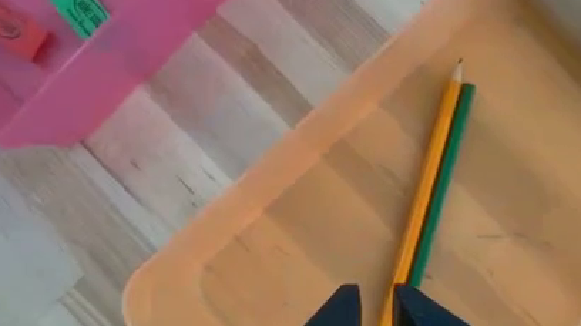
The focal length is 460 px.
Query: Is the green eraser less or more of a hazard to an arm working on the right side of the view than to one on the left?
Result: Less
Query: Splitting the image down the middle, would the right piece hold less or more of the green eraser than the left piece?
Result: Less
